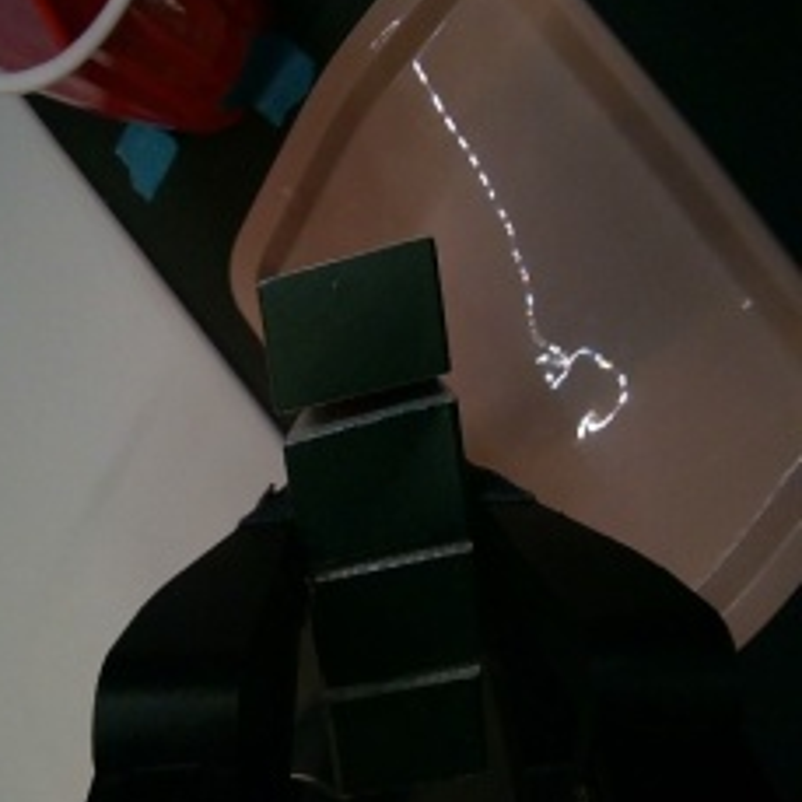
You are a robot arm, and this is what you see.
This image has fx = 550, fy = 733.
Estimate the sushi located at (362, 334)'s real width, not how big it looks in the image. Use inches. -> 1.3
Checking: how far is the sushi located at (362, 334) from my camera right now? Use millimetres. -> 101
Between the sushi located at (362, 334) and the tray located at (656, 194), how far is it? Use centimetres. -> 16.4
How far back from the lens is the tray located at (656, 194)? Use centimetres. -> 20.7
